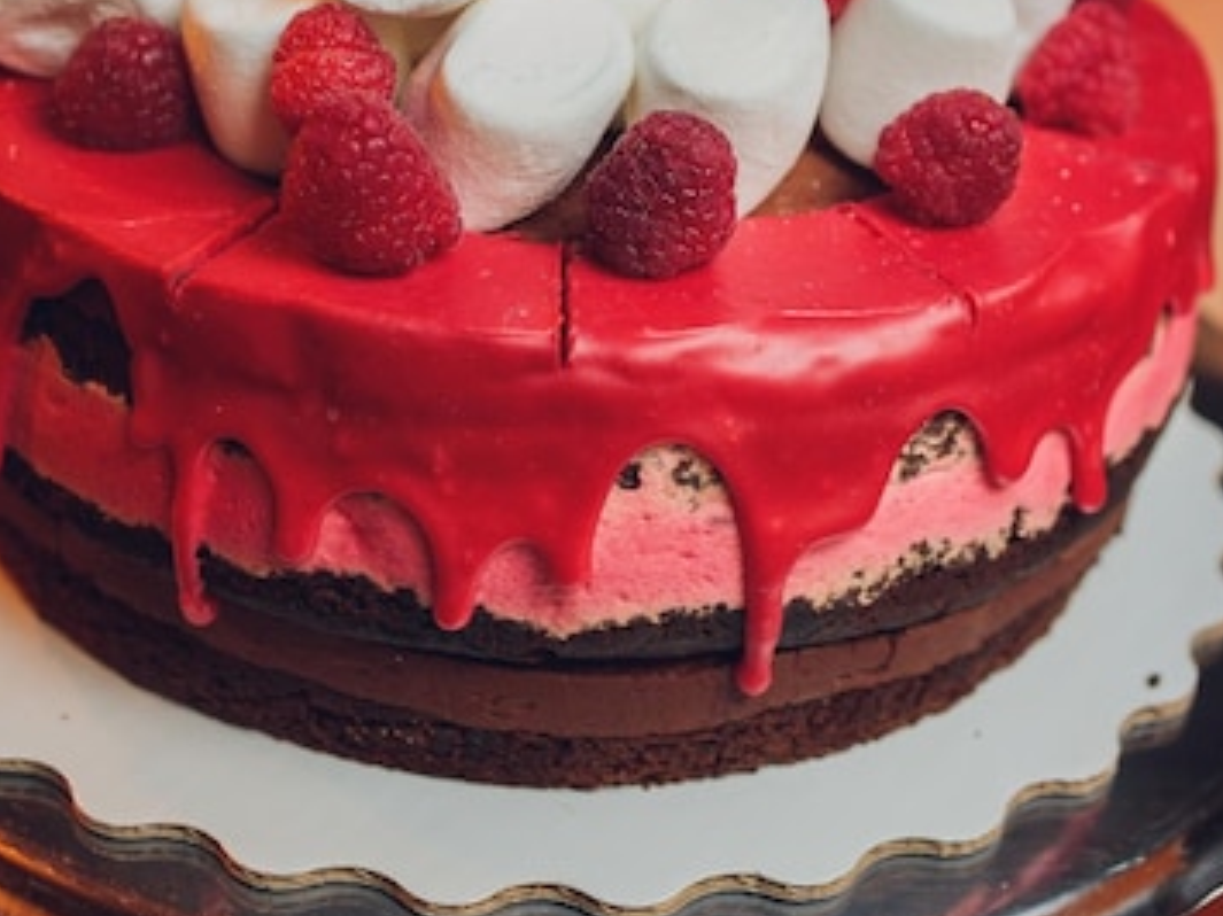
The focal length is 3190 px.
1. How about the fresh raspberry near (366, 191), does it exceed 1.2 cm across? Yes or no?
yes
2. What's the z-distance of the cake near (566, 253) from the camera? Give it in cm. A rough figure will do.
45 cm
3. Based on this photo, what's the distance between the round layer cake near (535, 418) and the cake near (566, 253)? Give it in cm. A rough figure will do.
3 cm
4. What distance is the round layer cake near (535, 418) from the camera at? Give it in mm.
439 mm
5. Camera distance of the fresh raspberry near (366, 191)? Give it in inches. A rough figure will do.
17 in
